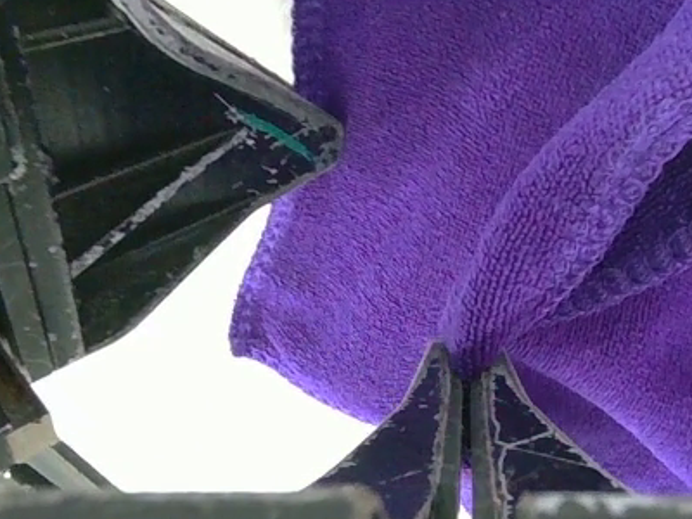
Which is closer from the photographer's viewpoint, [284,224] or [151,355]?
[284,224]

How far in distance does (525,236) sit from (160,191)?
6.6 centimetres

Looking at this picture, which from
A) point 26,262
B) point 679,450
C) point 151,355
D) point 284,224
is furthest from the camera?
point 151,355

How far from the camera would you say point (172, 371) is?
0.27 metres

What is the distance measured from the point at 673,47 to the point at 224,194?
94mm

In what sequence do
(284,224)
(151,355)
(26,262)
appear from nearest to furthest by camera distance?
(26,262), (284,224), (151,355)

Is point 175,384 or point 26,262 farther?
point 175,384

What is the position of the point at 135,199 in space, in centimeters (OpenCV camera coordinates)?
(-3.6, -1.0, 14.0)

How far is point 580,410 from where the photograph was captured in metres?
0.18

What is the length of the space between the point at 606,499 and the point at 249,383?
0.23 meters

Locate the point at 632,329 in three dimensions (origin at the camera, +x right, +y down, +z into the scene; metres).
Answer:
(0.067, 0.017, 0.167)

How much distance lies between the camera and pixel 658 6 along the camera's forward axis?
0.14 meters

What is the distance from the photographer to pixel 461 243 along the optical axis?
18.0 cm

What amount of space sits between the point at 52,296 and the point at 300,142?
0.220ft

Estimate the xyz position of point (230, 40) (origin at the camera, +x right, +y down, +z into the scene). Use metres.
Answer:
(-0.027, -0.054, 0.191)

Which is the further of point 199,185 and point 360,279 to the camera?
point 360,279

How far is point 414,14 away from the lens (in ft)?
0.54

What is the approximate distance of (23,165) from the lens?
10.4 cm

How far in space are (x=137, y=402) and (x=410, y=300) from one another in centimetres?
13.4

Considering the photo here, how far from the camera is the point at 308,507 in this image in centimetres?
3.5

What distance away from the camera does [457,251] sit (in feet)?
0.59

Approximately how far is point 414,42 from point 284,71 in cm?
3.7

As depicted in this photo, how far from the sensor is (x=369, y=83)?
175 mm
